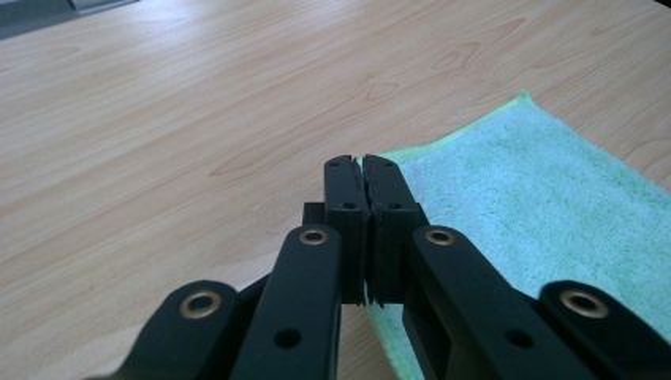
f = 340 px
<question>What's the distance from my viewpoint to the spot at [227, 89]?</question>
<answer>253 millimeters</answer>
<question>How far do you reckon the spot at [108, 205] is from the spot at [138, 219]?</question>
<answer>21 millimeters</answer>
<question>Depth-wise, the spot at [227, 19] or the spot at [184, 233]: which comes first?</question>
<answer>the spot at [184, 233]</answer>
